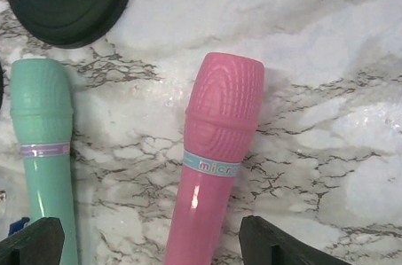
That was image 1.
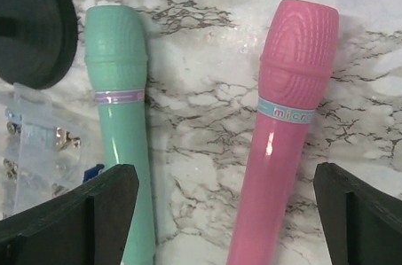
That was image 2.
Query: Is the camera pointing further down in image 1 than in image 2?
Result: no
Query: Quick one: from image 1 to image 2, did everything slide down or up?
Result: up
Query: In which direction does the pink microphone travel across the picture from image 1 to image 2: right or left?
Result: right
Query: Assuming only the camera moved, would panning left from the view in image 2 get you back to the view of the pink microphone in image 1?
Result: no
